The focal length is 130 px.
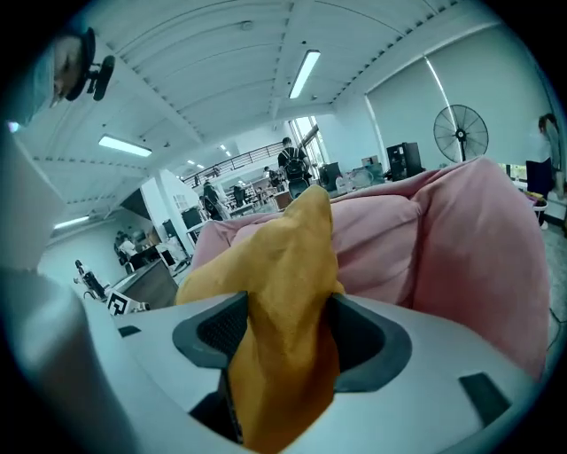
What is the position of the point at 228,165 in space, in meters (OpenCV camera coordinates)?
(-2.658, -2.878, 5.516)

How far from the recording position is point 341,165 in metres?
4.126

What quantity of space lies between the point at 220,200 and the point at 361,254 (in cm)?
289.7

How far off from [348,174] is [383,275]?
12.892 ft

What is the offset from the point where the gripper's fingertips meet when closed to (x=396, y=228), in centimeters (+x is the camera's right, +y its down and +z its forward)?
(13.8, -5.3, 2.6)

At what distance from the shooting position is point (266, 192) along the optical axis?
497.9 cm

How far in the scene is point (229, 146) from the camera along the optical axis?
5.296 m

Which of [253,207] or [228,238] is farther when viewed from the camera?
[253,207]

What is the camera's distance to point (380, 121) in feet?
7.392

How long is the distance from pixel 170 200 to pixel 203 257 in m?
3.939

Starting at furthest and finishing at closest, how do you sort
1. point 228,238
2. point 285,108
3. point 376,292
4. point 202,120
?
point 285,108, point 202,120, point 228,238, point 376,292

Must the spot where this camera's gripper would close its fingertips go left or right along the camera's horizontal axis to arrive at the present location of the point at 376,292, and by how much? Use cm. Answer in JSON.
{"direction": "right", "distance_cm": 11.5}

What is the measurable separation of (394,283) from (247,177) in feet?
20.765

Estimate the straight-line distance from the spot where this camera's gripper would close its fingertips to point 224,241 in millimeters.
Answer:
287

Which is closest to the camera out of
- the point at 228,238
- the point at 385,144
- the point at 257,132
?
the point at 228,238

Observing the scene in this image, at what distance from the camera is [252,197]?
498.9cm

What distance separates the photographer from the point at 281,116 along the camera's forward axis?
2971mm

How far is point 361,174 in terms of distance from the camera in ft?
9.276

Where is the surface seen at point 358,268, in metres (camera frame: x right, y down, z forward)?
(0.086, 0.048, 0.143)

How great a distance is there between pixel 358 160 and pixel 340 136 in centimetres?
100.7

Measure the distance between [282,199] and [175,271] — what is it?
10.953 ft

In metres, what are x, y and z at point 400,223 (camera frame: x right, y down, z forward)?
(0.138, -0.006, 0.131)

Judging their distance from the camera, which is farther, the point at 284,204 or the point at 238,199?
the point at 238,199

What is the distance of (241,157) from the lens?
537.9 cm

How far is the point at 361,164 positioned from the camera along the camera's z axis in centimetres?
332.5

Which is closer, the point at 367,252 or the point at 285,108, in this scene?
the point at 367,252
